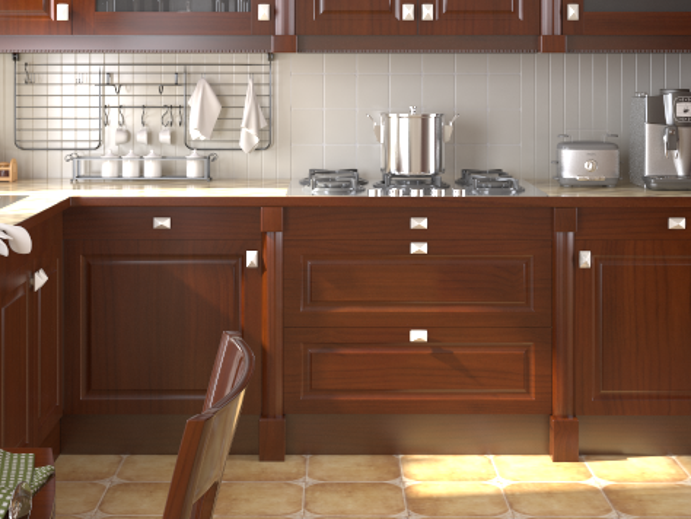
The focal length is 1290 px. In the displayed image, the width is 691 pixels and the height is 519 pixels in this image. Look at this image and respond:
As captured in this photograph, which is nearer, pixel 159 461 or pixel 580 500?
pixel 580 500

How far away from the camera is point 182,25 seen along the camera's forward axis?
13.2 feet

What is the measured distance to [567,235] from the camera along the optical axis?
400 centimetres

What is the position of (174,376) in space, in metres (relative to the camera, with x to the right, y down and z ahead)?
(-0.53, 0.36, 4.08)

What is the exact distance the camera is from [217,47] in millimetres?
4065

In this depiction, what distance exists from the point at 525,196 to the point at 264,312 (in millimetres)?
879

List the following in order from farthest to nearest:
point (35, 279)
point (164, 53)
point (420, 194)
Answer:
point (164, 53)
point (420, 194)
point (35, 279)

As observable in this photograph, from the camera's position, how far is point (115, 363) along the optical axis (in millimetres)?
4074

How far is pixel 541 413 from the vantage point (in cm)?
411

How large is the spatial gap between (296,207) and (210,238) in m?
0.28

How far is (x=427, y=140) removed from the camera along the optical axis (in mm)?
4177

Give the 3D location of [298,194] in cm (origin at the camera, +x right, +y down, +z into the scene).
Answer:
(-15, -20, 400)

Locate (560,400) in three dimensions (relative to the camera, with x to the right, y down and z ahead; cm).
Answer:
(66, 42, 408)

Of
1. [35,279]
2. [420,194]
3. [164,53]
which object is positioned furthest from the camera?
[164,53]

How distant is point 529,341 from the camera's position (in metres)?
4.08

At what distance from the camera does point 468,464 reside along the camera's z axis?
4066 millimetres

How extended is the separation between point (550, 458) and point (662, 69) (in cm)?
142

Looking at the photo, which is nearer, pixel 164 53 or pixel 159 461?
pixel 159 461

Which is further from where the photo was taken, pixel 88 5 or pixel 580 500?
pixel 88 5

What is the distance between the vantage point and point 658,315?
160 inches

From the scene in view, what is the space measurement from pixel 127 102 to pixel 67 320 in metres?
0.88

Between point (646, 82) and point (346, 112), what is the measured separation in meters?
1.07

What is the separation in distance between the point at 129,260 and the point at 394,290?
83 cm
